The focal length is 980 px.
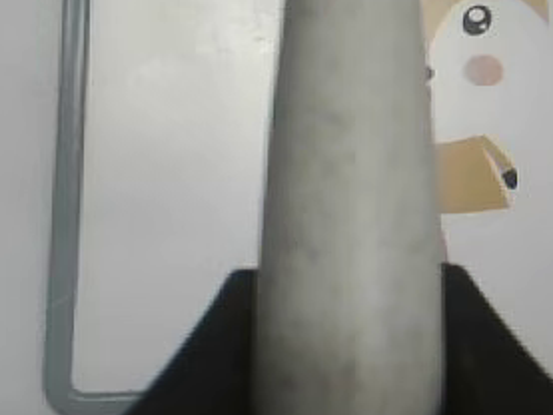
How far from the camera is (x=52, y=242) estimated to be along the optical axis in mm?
304

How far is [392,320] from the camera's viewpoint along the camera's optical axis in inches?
3.65

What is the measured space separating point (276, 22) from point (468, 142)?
7.5 centimetres

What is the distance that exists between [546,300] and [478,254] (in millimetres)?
28

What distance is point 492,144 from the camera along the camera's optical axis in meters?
0.32

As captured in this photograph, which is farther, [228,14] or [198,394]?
[228,14]

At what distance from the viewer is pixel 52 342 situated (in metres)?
0.30

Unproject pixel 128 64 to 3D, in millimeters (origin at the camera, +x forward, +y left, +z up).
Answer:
(309, 46, 45)

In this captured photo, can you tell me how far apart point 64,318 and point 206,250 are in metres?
0.05

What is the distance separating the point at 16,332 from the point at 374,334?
0.23 m

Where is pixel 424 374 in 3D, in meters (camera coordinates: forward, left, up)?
(0.093, -0.014, -0.016)

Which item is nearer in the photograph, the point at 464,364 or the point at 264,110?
the point at 464,364

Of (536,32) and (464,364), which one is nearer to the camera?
(464,364)

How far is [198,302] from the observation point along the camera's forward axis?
0.31 metres

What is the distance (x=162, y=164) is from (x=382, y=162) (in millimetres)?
215

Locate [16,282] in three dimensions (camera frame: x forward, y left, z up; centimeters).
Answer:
(30.6, 7.8, -2.2)

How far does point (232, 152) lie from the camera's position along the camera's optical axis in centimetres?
31.1

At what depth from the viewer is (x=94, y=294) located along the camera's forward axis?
0.30 meters

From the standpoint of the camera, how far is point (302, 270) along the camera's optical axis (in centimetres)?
9.5

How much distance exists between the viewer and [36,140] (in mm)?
308

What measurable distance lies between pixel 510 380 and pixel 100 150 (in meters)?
0.23
